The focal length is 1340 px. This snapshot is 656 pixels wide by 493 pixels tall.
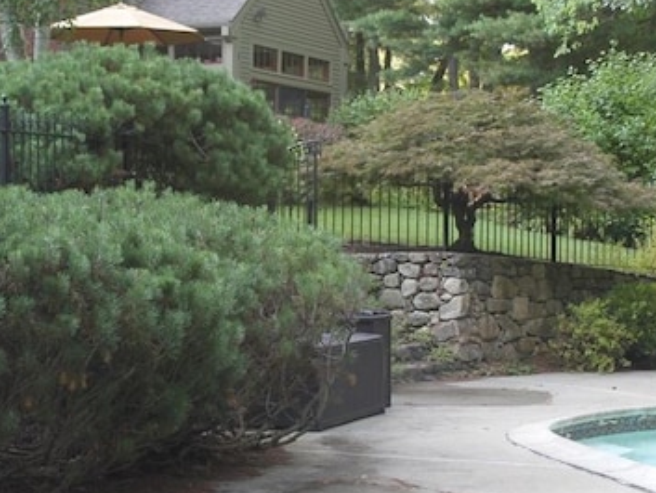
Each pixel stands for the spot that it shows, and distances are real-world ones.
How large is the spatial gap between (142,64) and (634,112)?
12852mm

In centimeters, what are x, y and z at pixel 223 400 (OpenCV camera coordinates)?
(-51, 75, 653)

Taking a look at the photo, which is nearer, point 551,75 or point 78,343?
point 78,343

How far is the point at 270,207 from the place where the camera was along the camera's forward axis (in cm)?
1235

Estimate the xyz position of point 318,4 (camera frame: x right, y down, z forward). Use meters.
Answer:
(-0.22, -5.67, 31.44)

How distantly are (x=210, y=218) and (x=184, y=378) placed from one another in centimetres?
133

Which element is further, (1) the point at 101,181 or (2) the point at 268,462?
(1) the point at 101,181

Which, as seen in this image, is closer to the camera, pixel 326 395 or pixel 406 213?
pixel 326 395

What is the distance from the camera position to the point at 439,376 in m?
12.9

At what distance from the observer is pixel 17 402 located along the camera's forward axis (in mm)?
5045

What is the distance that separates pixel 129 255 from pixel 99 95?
5390 mm

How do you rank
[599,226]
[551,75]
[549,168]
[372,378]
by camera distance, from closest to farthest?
1. [372,378]
2. [549,168]
3. [599,226]
4. [551,75]

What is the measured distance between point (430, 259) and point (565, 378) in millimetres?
1904

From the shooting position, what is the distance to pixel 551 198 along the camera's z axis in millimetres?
12970

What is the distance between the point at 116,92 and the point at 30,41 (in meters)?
15.2

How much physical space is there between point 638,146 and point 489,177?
9.57m

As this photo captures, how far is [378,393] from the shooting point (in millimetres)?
9939

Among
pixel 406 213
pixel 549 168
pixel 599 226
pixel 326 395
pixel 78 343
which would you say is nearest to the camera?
pixel 78 343

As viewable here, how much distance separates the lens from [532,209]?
14.7m

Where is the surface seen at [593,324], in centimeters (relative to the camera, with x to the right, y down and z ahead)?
(272, 80, 1367)

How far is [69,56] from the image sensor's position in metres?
11.4

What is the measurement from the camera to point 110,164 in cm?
1090

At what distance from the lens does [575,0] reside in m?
22.4
